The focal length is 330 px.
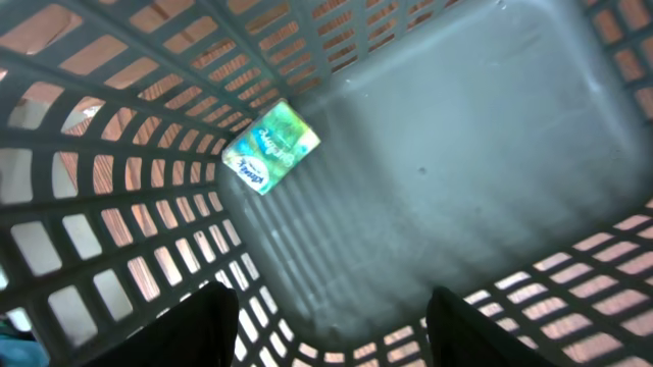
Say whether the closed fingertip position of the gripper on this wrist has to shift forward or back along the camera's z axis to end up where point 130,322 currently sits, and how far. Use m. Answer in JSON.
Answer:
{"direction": "forward", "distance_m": 0.081}

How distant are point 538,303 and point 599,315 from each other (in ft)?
0.13

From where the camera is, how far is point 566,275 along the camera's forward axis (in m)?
0.26

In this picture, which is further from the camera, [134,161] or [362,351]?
[362,351]

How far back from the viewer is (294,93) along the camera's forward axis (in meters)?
0.29

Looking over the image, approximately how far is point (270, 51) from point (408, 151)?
0.518 ft

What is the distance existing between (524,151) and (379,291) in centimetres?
18.6

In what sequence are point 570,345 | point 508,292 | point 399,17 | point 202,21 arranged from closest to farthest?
point 202,21, point 570,345, point 399,17, point 508,292

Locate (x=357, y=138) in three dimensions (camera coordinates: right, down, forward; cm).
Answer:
(2.8, -4.4, 31.2)

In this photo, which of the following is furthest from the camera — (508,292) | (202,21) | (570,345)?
(508,292)

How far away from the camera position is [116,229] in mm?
196

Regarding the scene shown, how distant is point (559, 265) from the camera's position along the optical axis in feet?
0.91

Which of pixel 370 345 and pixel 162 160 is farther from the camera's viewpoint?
pixel 370 345

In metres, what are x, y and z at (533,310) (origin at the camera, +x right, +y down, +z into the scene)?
(0.153, 0.094, 0.245)

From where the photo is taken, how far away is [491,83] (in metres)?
0.30

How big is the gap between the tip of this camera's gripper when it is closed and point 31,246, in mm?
146

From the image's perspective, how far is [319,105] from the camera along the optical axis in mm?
311

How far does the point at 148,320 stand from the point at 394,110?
0.25 m

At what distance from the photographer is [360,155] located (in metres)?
0.31

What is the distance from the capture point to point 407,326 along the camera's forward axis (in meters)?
0.30

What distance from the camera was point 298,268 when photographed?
12.73 inches

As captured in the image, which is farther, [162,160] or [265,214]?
[265,214]

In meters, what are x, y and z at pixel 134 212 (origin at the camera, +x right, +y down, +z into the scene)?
(-0.126, 0.018, 0.213)

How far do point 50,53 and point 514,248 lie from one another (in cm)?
34.8

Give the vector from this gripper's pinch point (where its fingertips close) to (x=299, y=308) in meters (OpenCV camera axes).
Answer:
(-0.027, 0.087, 0.227)

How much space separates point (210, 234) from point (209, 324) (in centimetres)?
20.6

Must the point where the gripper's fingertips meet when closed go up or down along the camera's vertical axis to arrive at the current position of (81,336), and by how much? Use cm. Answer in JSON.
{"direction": "down", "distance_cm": 3.7}
